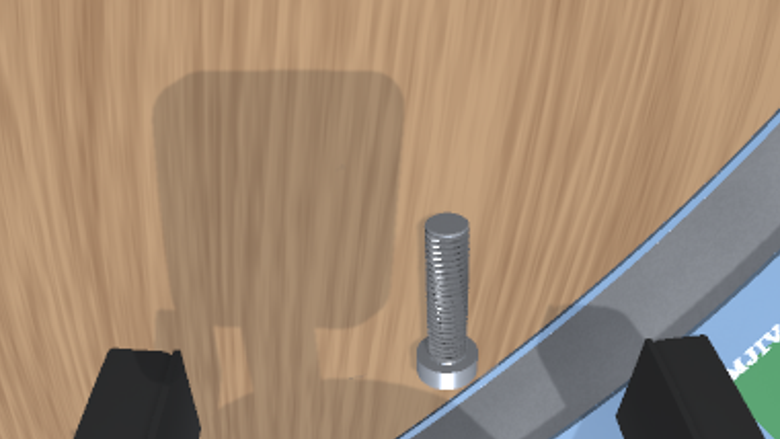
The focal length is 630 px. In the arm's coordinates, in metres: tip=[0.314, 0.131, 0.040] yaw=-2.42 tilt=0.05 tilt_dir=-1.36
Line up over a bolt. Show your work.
Bolt: pixel (446, 306)
Spot straight below the gripper: (398, 268)
Offset right in the picture ~ 0.007 m
Offset up in the picture ~ -0.002 m
Picture right, in the arm's axes = (cos(yaw), sin(yaw)) = (cos(-2.42), sin(-2.42)) = (-0.751, -0.661)
Picture up, in the arm's axes = (-sin(yaw), cos(yaw)) = (0.661, -0.751)
Move = offset right * picture right + offset up * picture up = 0.007 * (-0.751, -0.661) + (-0.002) * (0.661, -0.751) = (-0.007, -0.003) m
Goal = tip + move = (0.314, 0.131) + (-0.007, -0.003) = (0.307, 0.128) m
Distance to move = sqrt((-0.007)**2 + (-0.003)**2) = 0.008 m
Lined up before moving (within 0.02 m)? 0.008 < 0.02, so yes
